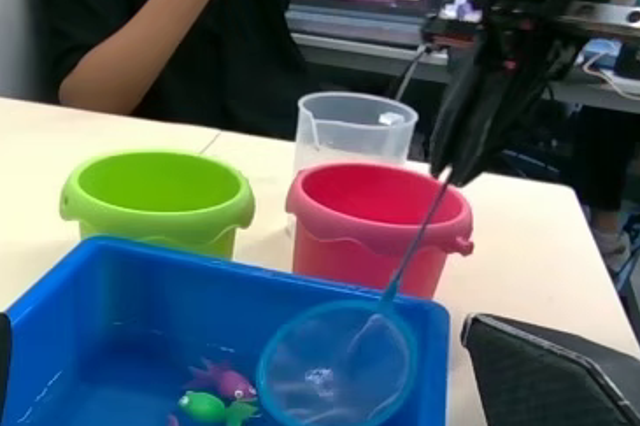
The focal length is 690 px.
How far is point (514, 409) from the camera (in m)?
0.085
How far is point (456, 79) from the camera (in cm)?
32.0
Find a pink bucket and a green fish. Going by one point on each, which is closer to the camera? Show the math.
Pink bucket: at (351, 230), depth ≈ 37.3 cm
Green fish: at (207, 409), depth ≈ 33.6 cm
Compare the depths: 33.6 < 37.3
Answer: green fish
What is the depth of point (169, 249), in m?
0.373
